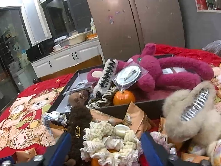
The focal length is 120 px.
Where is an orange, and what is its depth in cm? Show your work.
Position in the image: (124, 97)
Endpoints: (113, 98), (134, 95)
Apparent size = √((134 - 113)² + (98 - 95)²) = 21 px
Real size ≈ 3.8 cm
Depth = focal length · real size / apparent size = 120 · 3.8 / 21 = 21.7 cm
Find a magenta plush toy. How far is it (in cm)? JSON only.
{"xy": [164, 76], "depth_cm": 21.7}
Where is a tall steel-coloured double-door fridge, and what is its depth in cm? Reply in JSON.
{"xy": [134, 11], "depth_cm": 87.4}
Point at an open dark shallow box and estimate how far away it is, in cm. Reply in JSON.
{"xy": [155, 105], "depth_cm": 16.8}
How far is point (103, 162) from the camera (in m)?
0.101
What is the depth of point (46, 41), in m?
1.635
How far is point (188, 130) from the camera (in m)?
0.095
